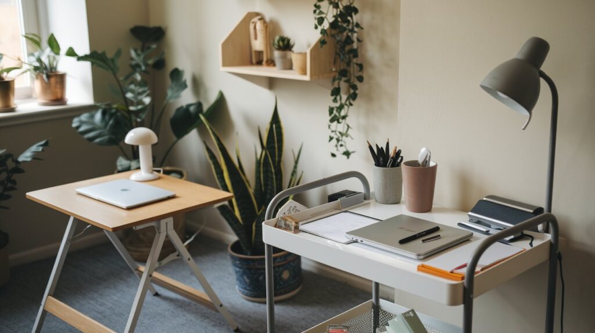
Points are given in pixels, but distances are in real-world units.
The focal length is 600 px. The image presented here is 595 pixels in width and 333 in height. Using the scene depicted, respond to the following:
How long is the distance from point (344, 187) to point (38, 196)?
1406mm

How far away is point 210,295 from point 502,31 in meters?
1.64

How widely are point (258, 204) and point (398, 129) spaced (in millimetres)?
1055

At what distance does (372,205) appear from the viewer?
217cm

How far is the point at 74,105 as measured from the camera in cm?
362

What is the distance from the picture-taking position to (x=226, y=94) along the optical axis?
352cm

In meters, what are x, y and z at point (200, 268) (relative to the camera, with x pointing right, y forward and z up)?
(-0.55, 3.43, -0.58)

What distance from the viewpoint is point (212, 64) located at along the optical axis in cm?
356

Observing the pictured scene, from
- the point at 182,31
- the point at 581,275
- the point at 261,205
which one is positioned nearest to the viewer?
the point at 581,275

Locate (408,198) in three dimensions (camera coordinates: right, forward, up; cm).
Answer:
(38, 208, -11)

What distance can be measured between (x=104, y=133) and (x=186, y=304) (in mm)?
1093

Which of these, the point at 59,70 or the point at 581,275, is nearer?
the point at 581,275

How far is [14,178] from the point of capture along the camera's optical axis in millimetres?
3404

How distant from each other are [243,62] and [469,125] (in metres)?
1.47

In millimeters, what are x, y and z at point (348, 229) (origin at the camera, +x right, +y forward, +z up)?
(160, 1901, -199)

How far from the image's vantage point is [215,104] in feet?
11.5

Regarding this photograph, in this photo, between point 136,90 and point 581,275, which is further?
point 136,90

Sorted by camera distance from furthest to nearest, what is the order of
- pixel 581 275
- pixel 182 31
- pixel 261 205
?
pixel 182 31 > pixel 261 205 > pixel 581 275

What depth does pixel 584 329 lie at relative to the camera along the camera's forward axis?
76.2 inches

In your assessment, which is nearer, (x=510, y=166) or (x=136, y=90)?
(x=510, y=166)

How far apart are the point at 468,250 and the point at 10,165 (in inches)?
106

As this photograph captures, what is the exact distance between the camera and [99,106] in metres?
3.55

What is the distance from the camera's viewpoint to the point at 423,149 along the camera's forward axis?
2.07 metres
